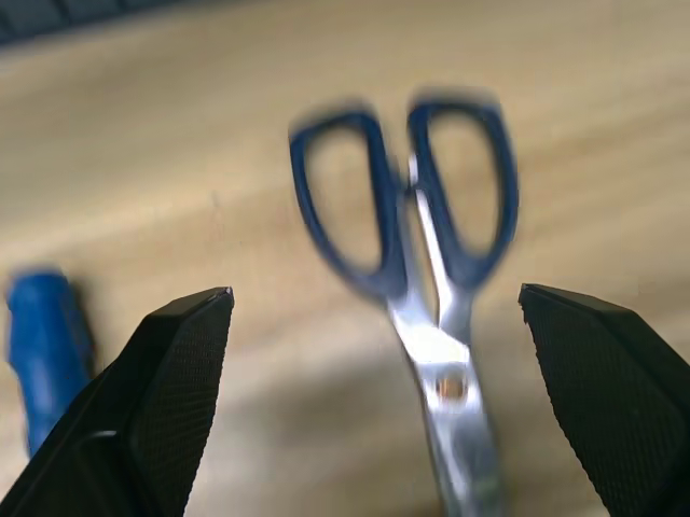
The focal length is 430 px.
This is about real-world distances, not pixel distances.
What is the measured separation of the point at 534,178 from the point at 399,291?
0.234 feet

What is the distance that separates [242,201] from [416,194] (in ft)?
0.220

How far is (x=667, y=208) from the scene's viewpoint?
16.0 cm

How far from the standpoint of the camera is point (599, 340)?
0.074 meters

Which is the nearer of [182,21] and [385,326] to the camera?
[385,326]

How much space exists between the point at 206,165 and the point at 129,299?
0.060m

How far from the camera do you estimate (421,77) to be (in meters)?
0.179

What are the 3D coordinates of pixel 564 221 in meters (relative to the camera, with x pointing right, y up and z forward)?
(0.083, 0.015, 0.159)

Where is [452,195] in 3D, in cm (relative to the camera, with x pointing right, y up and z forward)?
(4.1, 2.5, 16.3)

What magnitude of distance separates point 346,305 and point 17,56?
0.186 metres

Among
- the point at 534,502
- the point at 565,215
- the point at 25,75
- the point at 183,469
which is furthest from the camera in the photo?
the point at 25,75

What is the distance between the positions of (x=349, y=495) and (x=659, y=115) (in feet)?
0.621

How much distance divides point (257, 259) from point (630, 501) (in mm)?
127

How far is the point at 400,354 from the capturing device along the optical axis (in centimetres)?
14.7

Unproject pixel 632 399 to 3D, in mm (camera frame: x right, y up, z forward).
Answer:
(45, -22, 66)

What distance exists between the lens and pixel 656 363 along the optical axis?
6.5cm

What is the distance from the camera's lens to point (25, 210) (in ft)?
0.548

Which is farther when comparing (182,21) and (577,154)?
(182,21)

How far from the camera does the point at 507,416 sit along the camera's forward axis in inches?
5.46

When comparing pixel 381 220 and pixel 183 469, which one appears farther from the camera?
pixel 381 220

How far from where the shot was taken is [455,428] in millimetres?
135

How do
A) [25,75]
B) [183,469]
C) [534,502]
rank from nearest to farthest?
[183,469] → [534,502] → [25,75]

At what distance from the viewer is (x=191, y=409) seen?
77mm
